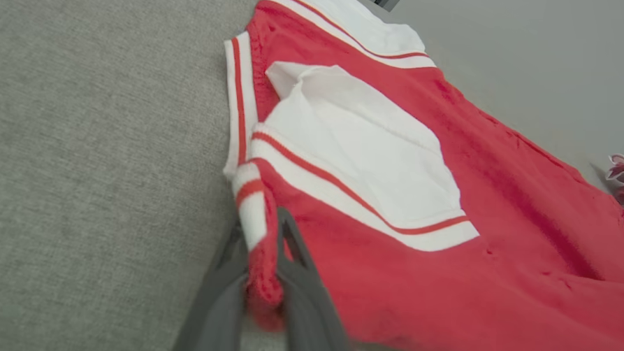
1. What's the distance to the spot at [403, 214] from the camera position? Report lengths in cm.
19.1 cm
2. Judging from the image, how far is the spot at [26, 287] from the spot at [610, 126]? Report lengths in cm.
116.5 cm
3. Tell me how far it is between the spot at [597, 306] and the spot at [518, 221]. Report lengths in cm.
7.4 cm
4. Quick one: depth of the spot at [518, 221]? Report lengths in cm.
26.0 cm
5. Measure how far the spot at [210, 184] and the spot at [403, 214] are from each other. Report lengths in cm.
10.5 cm
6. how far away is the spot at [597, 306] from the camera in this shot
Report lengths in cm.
24.2 cm
